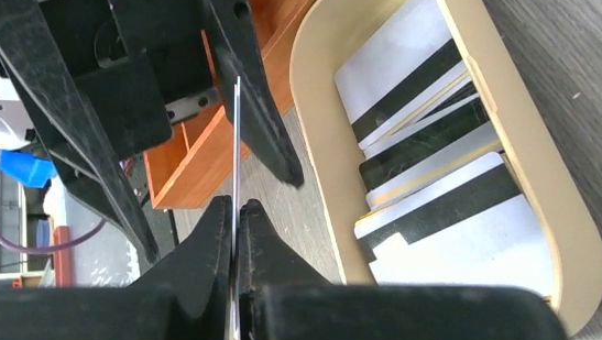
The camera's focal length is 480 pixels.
[INFO] true distance the spot at pixel x=469, y=203 to the spot at pixel x=31, y=267: 152 inches
[INFO] camera range to the spot at pixel x=253, y=258: 4 inches
[INFO] distance camera to the spot at pixel x=469, y=203: 8 inches
[INFO] greater camera distance (the spot at pixel x=31, y=267, the spot at pixel x=578, y=161): the spot at pixel x=31, y=267
[INFO] farther one between the spot at pixel x=361, y=25 and the spot at pixel x=570, y=271: the spot at pixel x=361, y=25
